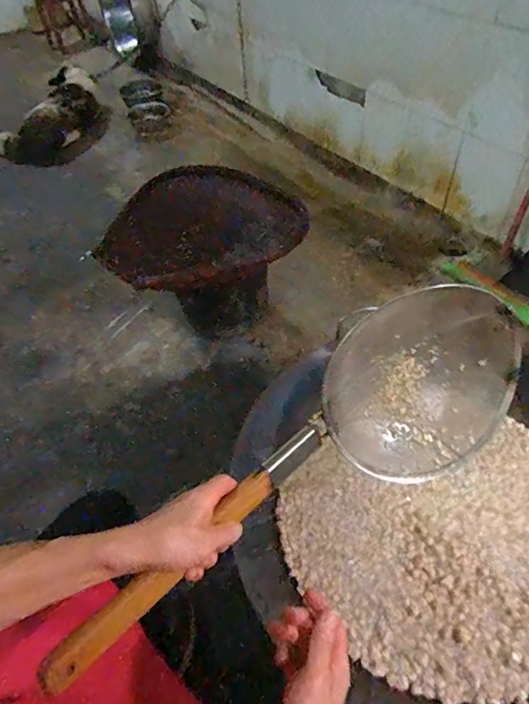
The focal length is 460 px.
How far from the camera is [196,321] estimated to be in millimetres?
1471

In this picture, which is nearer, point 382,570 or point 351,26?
point 382,570

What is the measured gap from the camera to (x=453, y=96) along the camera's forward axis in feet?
5.06

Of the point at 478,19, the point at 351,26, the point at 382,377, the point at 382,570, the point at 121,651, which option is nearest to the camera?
the point at 121,651

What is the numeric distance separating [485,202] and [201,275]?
1.00 metres

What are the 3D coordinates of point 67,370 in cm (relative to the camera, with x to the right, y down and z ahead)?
(-61.2, 5.5, 144.4)

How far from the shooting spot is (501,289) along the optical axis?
1.43 m

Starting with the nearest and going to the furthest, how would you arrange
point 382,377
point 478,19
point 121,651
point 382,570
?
point 121,651
point 382,377
point 382,570
point 478,19

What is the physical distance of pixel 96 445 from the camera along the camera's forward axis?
52.18 inches

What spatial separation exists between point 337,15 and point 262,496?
2.00 meters

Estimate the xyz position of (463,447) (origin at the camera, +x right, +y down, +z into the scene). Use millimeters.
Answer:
(289, 137, 676)

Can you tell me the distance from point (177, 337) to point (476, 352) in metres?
1.00

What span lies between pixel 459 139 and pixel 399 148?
305 millimetres

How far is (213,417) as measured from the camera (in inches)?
56.61

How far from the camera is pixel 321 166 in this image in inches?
89.34

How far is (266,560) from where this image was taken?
30.79 inches

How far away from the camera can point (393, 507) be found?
82.0cm

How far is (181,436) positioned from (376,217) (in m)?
1.27

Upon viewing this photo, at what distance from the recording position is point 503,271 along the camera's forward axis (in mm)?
1497

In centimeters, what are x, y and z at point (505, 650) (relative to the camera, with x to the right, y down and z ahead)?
(34.5, 42.6, 68.4)

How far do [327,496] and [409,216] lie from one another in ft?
4.59

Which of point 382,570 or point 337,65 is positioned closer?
point 382,570
